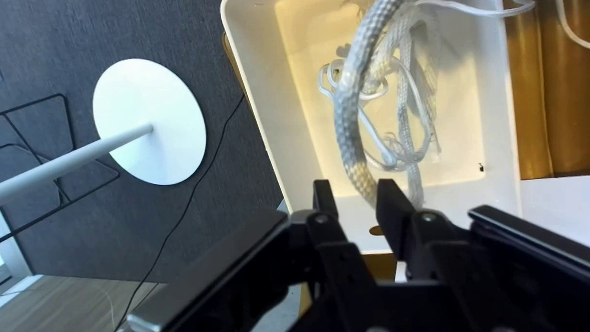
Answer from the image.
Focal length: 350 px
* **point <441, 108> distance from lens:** 1.8 ft.
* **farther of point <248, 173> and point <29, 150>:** Point <29, 150>.
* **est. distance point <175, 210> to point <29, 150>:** 3.0 ft.
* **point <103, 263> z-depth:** 6.9 ft.
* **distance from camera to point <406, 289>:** 0.3 ft.
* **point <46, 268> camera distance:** 7.5 ft.
